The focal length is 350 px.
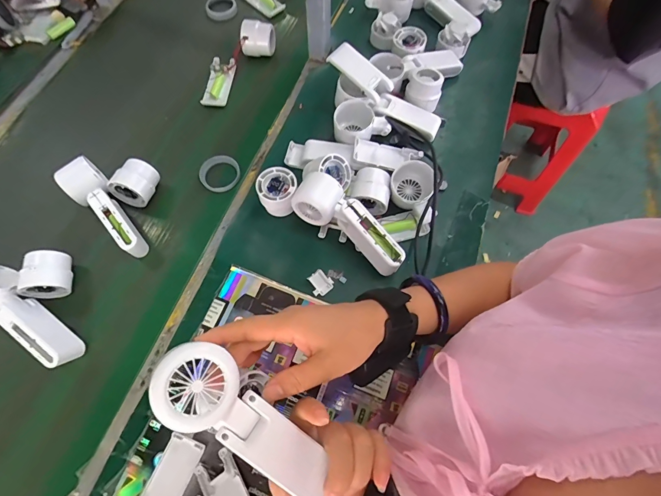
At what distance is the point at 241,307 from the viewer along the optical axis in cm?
44.9

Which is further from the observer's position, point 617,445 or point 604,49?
point 604,49

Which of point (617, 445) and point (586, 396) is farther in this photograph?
point (586, 396)

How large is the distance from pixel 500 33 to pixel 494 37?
0.024 meters

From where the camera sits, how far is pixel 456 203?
0.500 m

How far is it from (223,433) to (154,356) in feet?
0.752

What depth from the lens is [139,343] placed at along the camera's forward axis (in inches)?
17.81

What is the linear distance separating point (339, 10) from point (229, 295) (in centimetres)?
62.6

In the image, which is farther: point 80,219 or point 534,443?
point 80,219

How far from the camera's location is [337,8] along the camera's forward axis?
0.713 metres

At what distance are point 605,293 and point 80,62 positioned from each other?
0.809 meters

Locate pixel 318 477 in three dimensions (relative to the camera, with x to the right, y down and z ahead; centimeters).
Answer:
(-0.9, 17.7, 26.8)

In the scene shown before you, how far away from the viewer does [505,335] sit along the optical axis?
26.7 centimetres

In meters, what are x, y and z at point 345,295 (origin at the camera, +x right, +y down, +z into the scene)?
(0.019, 0.064, 0.460)

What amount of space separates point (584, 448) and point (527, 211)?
1.254 m

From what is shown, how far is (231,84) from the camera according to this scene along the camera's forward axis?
603mm

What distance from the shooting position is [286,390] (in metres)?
0.275

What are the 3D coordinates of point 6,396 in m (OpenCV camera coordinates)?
(-0.426, 0.196, 0.455)

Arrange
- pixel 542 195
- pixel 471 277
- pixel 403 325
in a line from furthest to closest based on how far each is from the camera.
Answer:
pixel 542 195
pixel 471 277
pixel 403 325

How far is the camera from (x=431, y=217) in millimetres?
466

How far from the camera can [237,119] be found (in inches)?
23.60

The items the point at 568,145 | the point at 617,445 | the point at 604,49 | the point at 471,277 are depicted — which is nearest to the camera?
the point at 617,445

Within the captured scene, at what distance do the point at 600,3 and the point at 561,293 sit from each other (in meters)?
0.807
